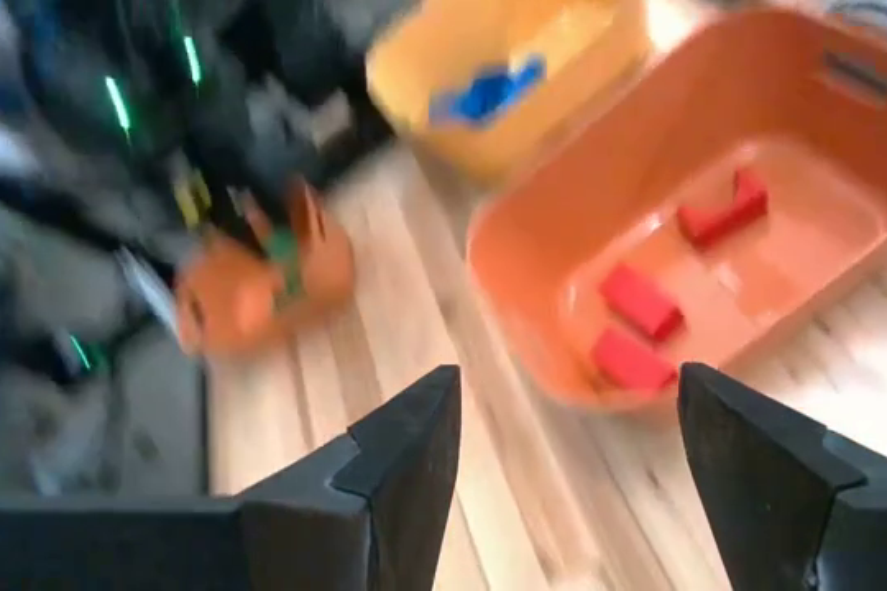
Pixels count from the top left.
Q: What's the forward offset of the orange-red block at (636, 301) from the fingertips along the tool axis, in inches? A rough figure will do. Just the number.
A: 11
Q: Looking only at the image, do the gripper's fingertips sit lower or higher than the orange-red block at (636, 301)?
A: lower
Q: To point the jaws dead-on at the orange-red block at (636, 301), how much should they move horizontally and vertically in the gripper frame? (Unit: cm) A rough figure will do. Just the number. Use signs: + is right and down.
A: [+8, +8]
